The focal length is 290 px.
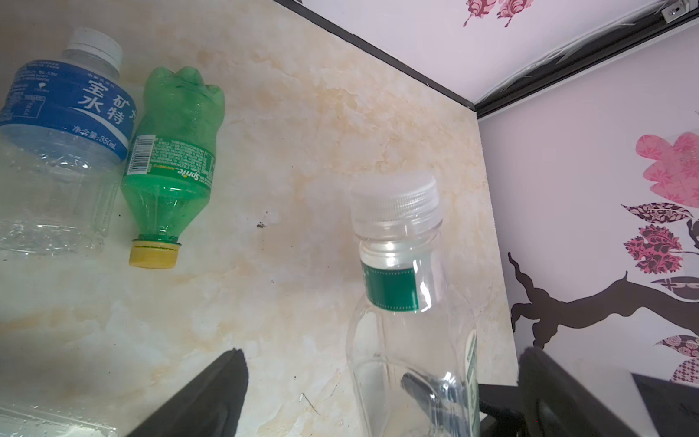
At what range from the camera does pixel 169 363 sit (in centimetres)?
27.4

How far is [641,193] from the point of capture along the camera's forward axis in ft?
1.67

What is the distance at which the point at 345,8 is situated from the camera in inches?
18.45

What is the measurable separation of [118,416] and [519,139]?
32.45 inches

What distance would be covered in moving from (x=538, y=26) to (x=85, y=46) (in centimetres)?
69.9

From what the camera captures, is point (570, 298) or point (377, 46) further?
point (570, 298)

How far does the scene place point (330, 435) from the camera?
1.143ft

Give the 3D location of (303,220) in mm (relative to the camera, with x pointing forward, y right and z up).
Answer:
(372, -54, -1)

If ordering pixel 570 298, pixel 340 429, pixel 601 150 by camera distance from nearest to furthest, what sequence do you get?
pixel 340 429, pixel 601 150, pixel 570 298

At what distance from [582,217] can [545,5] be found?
16.13 inches

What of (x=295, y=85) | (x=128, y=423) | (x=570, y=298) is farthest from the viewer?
(x=570, y=298)

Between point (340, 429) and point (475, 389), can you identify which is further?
point (340, 429)

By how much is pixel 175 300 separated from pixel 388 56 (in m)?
0.52

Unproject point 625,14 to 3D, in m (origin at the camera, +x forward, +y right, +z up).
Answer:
(0.496, 0.546, 0.377)

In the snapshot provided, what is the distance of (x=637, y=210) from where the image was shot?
1.688 ft

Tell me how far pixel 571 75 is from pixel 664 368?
0.58 m

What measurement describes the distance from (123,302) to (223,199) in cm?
11.3

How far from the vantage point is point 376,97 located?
1.621ft

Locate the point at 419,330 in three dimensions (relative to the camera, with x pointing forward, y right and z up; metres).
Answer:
(0.121, 0.030, -0.043)

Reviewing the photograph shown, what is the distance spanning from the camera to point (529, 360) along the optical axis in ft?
0.28

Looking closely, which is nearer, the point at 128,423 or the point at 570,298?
the point at 128,423

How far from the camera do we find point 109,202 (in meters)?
0.27

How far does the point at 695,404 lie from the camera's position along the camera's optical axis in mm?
97
